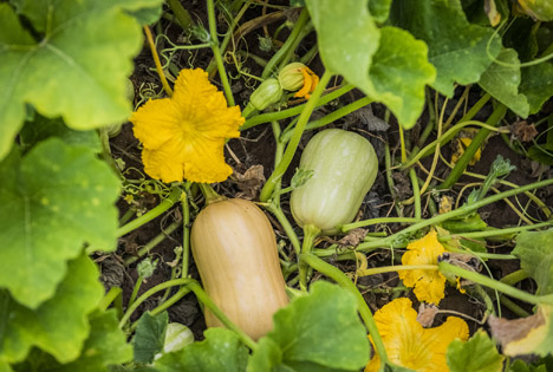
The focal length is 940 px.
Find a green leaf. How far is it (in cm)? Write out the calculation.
Position in the image: (401, 74)
Opposite edges: (395, 27), (408, 128)
Apparent size = √((408 − 395)² + (128 − 27)²) = 102 px
Actual size ≈ 12.0 cm
Depth = focal length × actual size / apparent size = 940 × 12.0 / 102 = 110.6 cm
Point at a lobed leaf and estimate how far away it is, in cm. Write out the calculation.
Position in the image: (506, 82)
Opposite edges: (498, 56), (516, 113)
Apparent size = √((516 − 498)² + (113 − 56)²) = 60 px
Actual size ≈ 8.0 cm
Depth = focal length × actual size / apparent size = 940 × 8.0 / 60 = 125.3 cm
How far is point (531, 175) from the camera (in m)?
1.536
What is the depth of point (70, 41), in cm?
102.3
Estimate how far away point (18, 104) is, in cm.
100.1
